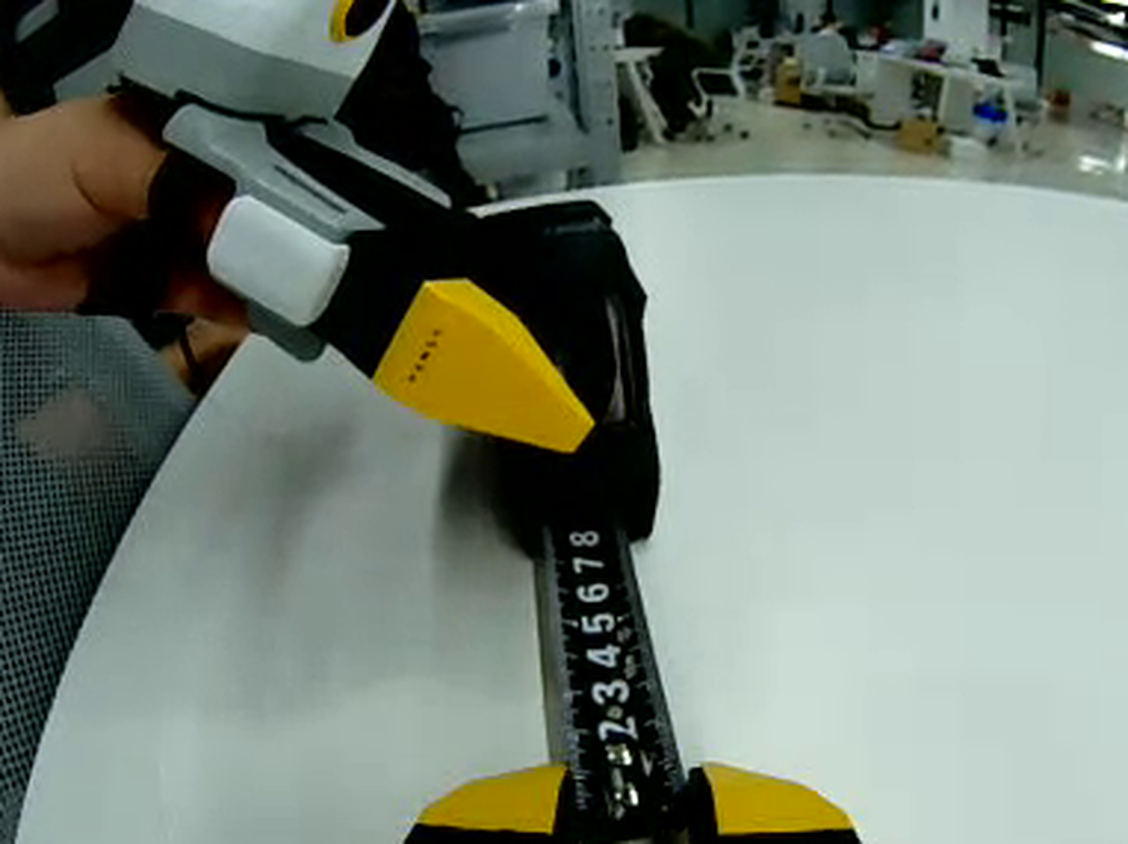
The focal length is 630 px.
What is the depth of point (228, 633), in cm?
16.9
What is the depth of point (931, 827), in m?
0.113
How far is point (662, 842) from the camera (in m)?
0.119
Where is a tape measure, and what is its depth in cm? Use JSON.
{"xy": [612, 736], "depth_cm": 11.3}
